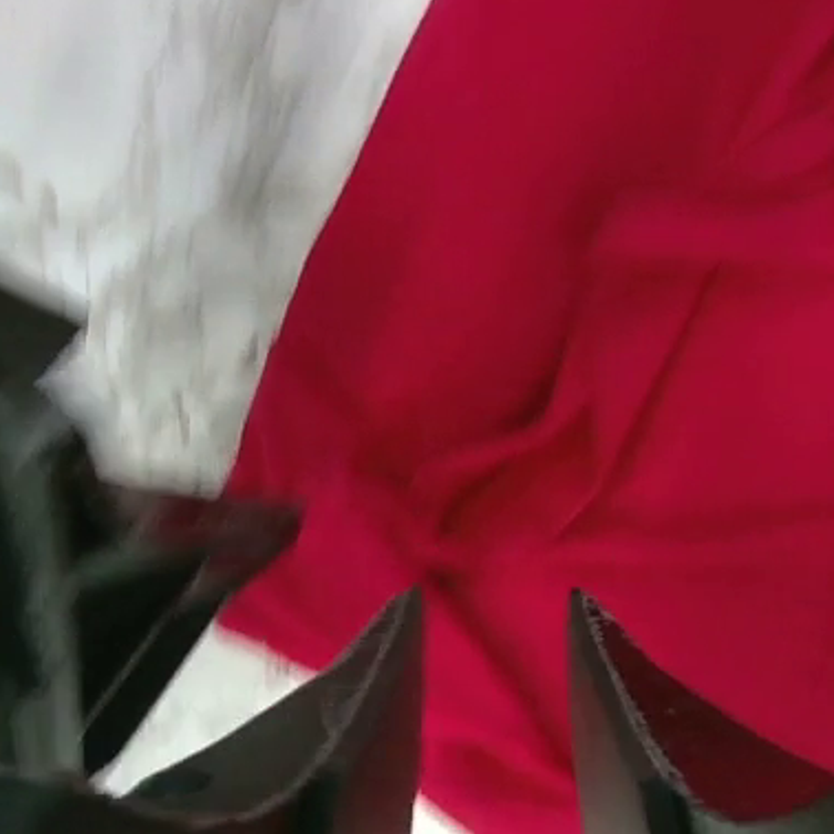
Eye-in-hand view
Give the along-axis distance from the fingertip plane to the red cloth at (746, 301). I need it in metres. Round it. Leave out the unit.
0.10
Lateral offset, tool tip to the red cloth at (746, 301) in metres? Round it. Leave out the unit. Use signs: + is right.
+0.07
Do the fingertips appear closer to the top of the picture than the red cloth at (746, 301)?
no
